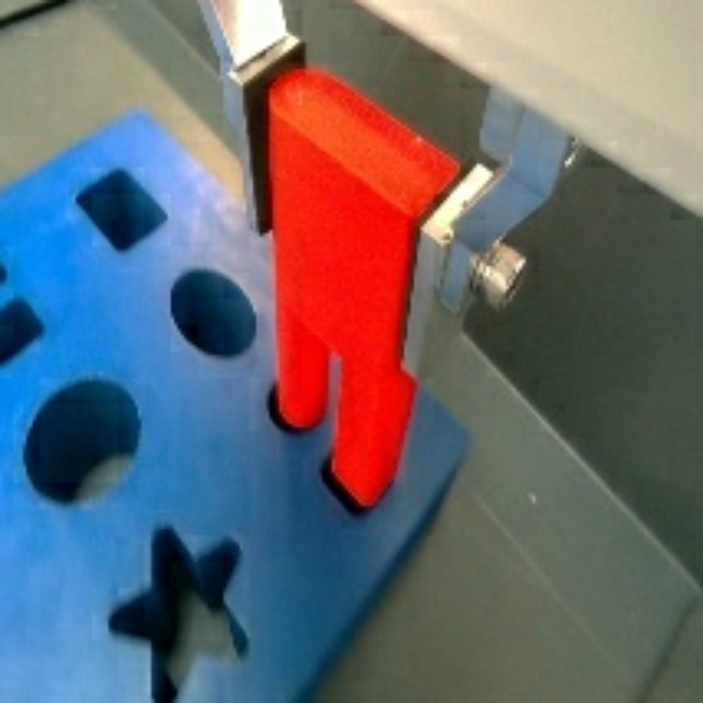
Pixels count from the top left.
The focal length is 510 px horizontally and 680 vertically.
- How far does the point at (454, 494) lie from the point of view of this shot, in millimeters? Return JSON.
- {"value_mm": 252}
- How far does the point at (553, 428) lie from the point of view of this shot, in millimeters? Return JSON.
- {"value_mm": 276}
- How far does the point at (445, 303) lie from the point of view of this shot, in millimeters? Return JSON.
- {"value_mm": 116}
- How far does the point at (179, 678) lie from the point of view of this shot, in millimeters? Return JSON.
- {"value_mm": 196}
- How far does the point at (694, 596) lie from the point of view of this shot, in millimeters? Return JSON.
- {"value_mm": 242}
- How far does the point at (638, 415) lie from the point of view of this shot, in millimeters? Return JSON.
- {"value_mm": 246}
